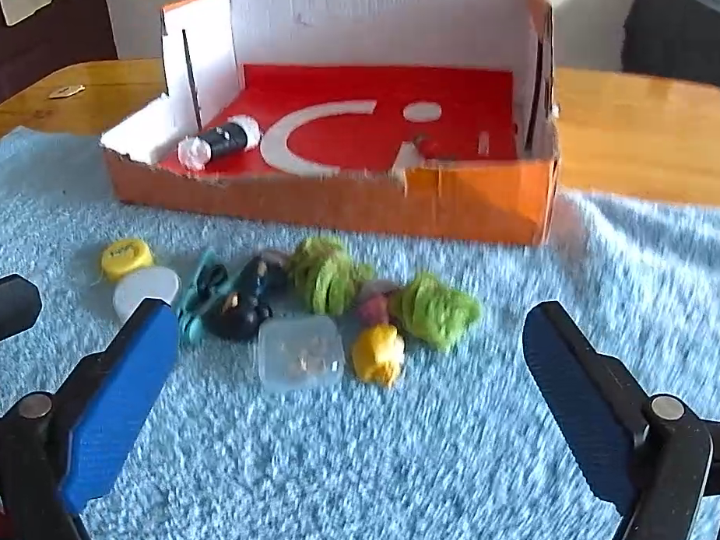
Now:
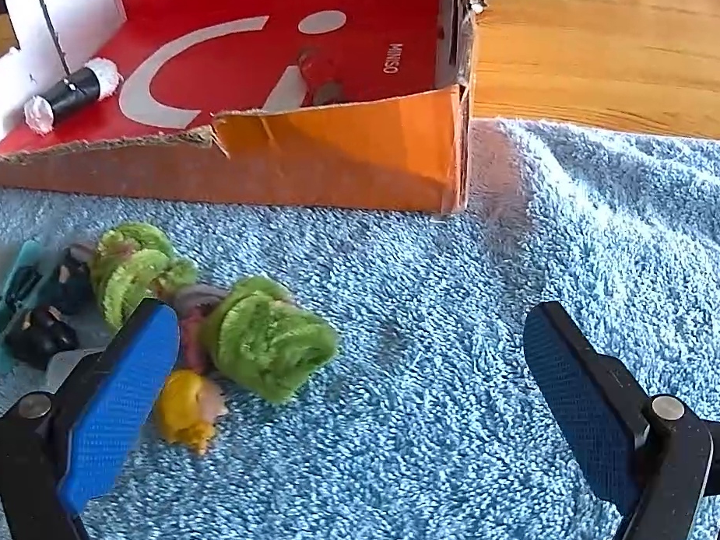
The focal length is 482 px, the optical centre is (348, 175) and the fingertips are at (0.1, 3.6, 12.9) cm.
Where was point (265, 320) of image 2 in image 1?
[443, 295]
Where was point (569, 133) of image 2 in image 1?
[612, 200]
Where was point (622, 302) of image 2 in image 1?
[649, 303]
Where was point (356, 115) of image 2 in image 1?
[495, 174]
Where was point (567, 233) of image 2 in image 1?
[612, 261]
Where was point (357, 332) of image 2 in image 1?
[485, 314]
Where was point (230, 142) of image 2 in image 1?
[410, 184]
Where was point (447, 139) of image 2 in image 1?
[543, 195]
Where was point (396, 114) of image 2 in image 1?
[517, 174]
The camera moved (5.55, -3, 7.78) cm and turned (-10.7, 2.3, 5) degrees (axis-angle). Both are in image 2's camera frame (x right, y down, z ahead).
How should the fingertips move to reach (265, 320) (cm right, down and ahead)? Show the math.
Same point in image 1: (443, 295)
Lens distortion: small
Corrected for the turn = (443, 295) rotated by (10.7, -2.3, -5) degrees = (427, 195)
Parallax in x = 427 - 265 = 162 px
Pixels from centre = 427 - 348 = 79 px
Depth = (focal length * move right - pixels from centre * move ahead) / parallax = (482 * 5.55 - 79 * 7.78) / 162 = (2675.1 - 614.62) / 162 = 2060.48 / 162 = 12.7 cm
Right of the camera: about -2.3 cm
Down from the camera: about 4.0 cm
From the fingertips = (right, down, depth) - fingertips = (-2.3, 4.0, 12.7) - (0.1, 3.6, 12.9) = (-2.4, 0.4, -0.2) cm
Between the fingers? maybe
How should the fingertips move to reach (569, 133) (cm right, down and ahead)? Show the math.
Same point in image 1: (612, 200)
Lens distortion: too large to triangulate
Estimated depth: about 19.4 cm
Right of the camera: about 9.6 cm
Down from the camera: about -1.9 cm
From the fingertips = (right, down, depth) - fingertips = (9.6, -1.9, 19.4) - (0.1, 3.6, 12.9) = (9.5, -5.5, 6.5) cm
Between the fingers? no
